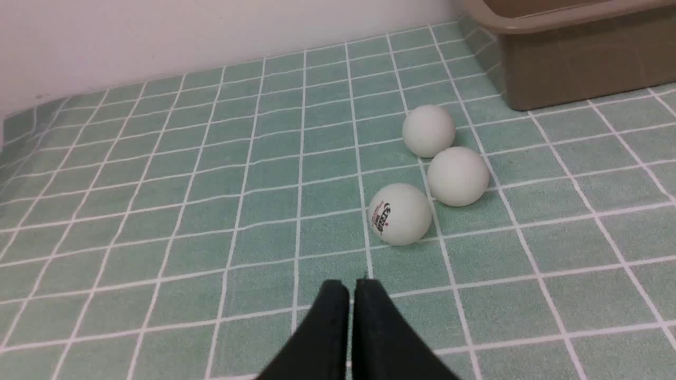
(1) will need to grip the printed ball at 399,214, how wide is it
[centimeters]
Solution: 4.0 cm
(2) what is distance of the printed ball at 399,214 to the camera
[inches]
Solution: 11.6 in
